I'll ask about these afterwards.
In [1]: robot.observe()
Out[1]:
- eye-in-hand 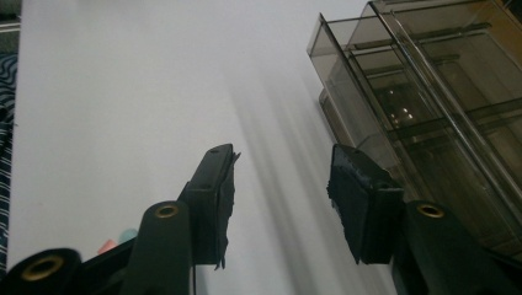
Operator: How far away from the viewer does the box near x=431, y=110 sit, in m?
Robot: ~0.141 m
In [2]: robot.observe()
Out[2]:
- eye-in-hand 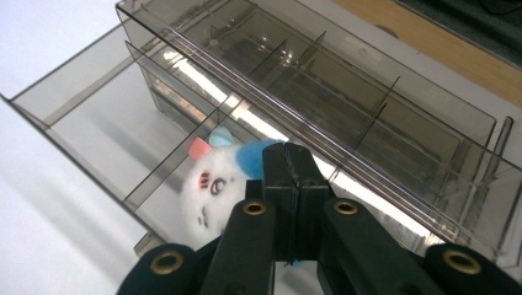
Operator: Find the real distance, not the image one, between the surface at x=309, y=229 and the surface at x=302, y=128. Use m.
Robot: ~0.059 m
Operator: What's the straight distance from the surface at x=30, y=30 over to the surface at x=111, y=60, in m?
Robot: ~0.188 m
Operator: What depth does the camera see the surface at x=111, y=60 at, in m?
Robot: ~0.157 m
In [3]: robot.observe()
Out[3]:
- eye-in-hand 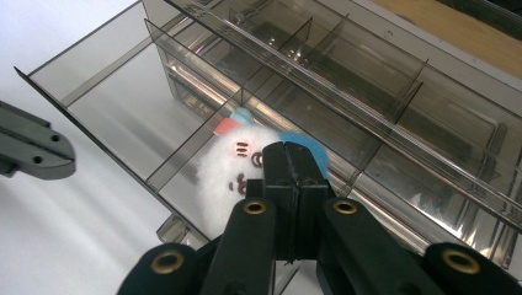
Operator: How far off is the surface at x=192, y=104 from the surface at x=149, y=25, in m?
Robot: ~0.070 m
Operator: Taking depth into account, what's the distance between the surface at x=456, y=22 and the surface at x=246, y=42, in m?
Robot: ~0.337 m
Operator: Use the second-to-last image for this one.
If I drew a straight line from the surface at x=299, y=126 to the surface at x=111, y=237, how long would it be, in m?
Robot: ~0.161 m
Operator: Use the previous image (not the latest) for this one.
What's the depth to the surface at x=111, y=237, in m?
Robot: ~0.191 m
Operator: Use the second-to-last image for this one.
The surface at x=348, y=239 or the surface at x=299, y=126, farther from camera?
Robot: the surface at x=299, y=126
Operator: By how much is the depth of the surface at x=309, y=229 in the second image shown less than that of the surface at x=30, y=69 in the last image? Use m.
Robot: 0.155 m
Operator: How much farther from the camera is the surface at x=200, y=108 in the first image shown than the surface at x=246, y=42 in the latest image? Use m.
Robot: 0.110 m
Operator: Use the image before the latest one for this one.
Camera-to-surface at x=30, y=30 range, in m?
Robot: ~0.264 m
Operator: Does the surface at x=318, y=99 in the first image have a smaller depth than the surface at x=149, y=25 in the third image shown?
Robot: no
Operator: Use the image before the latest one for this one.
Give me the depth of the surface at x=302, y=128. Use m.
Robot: ~0.126 m
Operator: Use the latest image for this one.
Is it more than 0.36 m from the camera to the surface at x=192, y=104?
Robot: no
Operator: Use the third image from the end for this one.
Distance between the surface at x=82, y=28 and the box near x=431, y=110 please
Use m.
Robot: ~0.308 m
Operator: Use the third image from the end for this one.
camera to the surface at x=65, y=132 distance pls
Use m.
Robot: ~0.214 m
